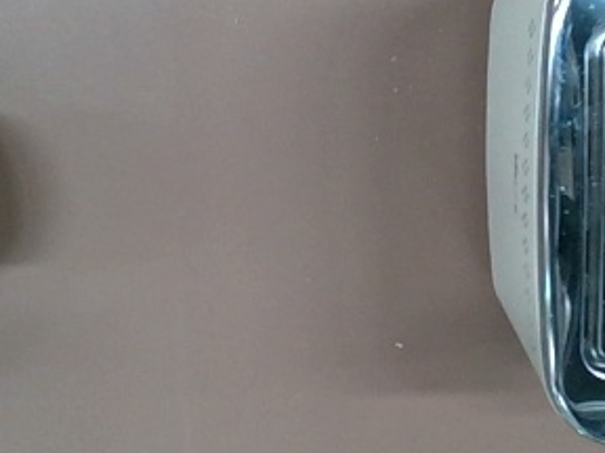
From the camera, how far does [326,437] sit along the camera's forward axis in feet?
1.920

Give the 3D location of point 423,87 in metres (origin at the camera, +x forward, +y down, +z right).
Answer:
(0.524, -0.091, 0.079)

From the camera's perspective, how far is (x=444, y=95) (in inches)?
20.66

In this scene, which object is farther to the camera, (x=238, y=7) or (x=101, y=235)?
(x=101, y=235)

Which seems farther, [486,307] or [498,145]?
[486,307]

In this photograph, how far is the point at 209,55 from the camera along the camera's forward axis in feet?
1.730

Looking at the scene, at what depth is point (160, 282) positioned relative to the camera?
56.5 centimetres

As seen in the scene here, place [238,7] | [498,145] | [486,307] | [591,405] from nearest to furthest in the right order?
[591,405], [498,145], [238,7], [486,307]

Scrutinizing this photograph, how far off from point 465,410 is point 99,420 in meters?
0.261

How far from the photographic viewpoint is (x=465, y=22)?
0.513 meters

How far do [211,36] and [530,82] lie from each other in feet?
0.756

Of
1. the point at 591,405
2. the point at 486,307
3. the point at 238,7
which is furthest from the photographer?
the point at 486,307

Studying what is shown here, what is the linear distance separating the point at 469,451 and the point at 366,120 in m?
0.250

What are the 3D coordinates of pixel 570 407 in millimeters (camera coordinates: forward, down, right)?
(382, 86, 127)

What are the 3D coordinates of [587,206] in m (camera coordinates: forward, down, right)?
(0.358, -0.009, 0.128)

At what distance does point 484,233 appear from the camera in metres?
0.545

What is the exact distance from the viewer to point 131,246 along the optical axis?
22.09 inches

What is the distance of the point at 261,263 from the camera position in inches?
21.96

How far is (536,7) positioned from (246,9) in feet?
0.708

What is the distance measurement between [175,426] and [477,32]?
345mm

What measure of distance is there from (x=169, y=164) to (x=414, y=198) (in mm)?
165

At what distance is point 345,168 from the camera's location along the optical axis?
540 mm
